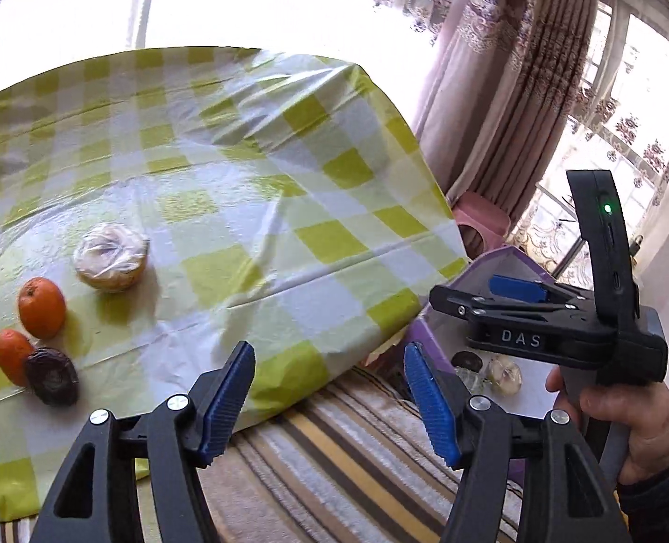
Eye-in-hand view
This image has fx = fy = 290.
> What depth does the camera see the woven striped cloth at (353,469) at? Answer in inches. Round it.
Around 5 in
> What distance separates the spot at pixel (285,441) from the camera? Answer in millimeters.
Around 148 mm
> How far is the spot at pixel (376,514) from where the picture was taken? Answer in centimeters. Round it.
Around 11 cm
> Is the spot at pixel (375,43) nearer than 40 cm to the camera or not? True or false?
False
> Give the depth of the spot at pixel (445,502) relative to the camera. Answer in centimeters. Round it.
Around 11 cm
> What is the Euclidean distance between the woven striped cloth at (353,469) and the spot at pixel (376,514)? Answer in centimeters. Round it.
Around 3 cm
